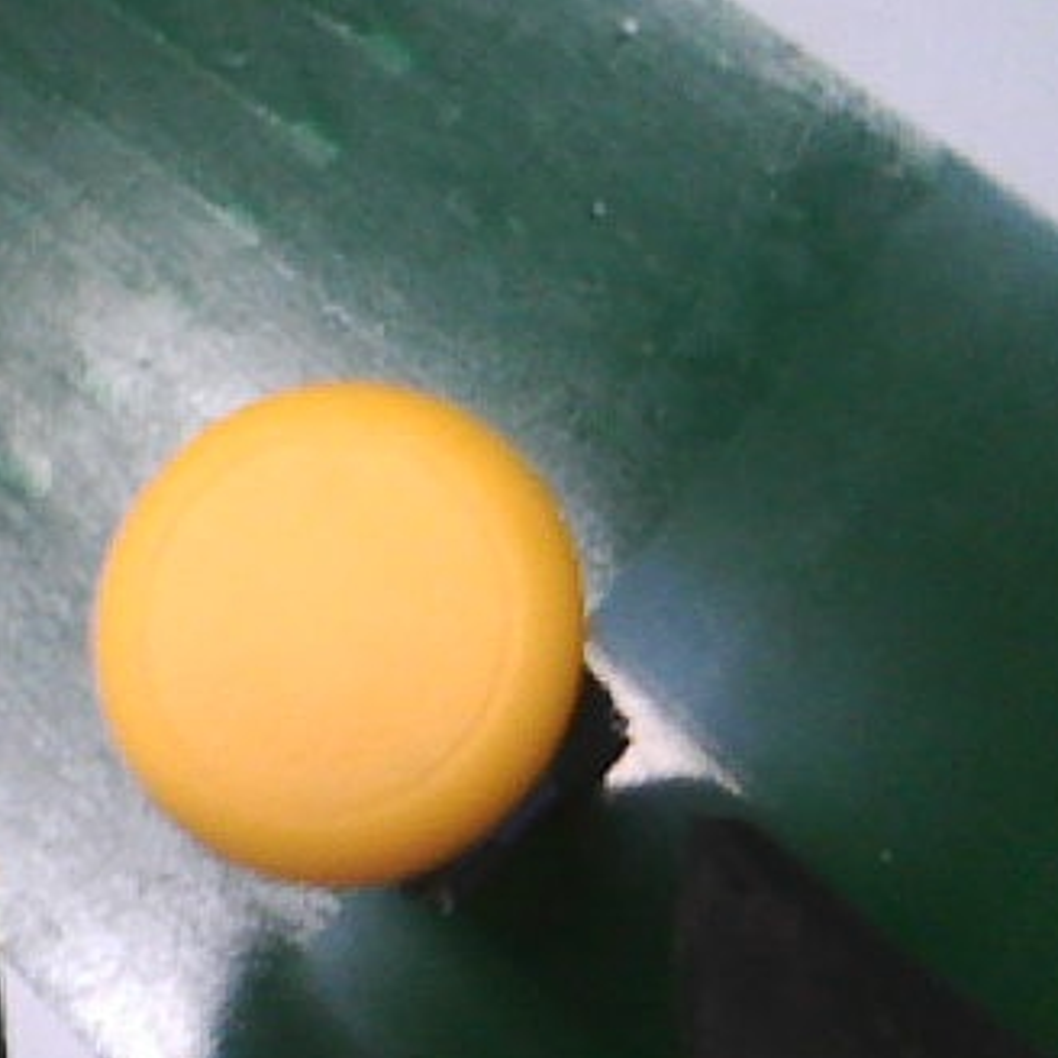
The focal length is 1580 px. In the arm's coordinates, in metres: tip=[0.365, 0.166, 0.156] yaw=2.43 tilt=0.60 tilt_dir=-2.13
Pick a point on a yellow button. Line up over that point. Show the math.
Yellow button: at (343, 588)
Where the gripper would land: (423, 943)
Error right in the picture ≈ -0.001 m
Error up in the picture ≈ 0.028 m
Picture right, in the arm's axes = (cos(yaw), sin(yaw)) = (cos(2.43), sin(2.43)) = (-0.757, 0.653)
Picture up, in the arm's axes = (-sin(yaw), cos(yaw)) = (-0.653, -0.757)
Move = error right × picture right + error up × picture up = -0.001 × (-0.757, 0.653) + 0.028 × (-0.653, -0.757) = (-0.018, -0.022) m
Target = tip + move = (0.365, 0.166) + (-0.018, -0.022) = (0.347, 0.144) m
Distance to move = √((-0.018)² + (-0.022)²) = 0.028 m
Lined up before moving (within 0.02 m)? 0.028 ≥ 0.02, so no
